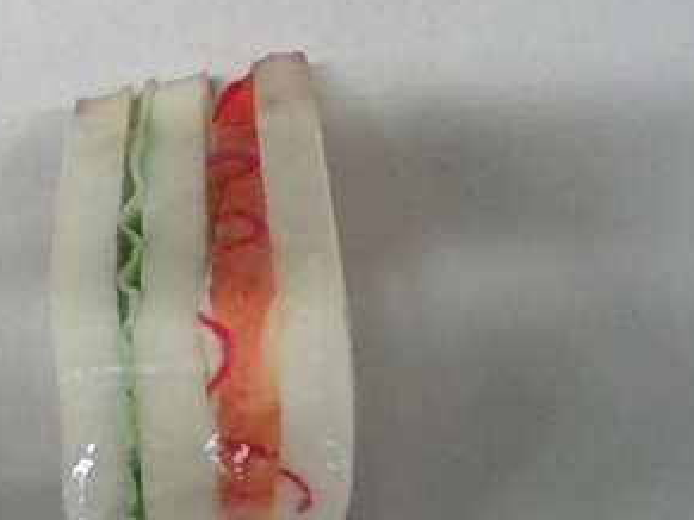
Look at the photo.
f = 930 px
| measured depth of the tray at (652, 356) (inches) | 8.7 |
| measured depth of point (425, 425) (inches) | 8.7 |
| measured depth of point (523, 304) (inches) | 8.5 |
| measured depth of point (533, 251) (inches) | 8.4 |
